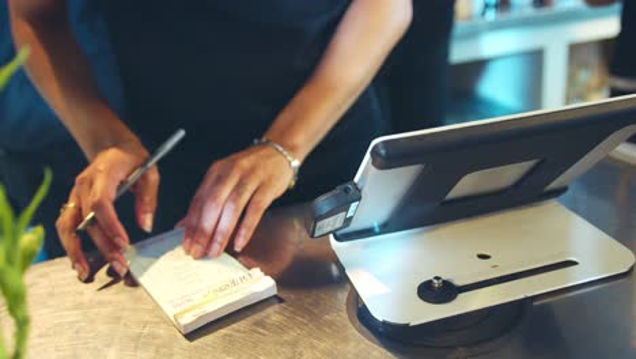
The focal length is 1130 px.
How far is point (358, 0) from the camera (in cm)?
125.8
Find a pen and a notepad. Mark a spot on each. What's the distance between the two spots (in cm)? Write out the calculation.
Pen: pixel (137, 173), depth ≈ 116.4 cm
Notepad: pixel (195, 282), depth ≈ 105.3 cm
Offset across the image ≈ 12.4 cm
Depth offset = 116.4 - 105.3 = 11.1 cm
Distance = √(offset across the image² + depth offset²) = √(12.4² + 11.1²) = 16.6 cm
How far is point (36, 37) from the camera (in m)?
1.258
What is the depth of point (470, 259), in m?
1.038
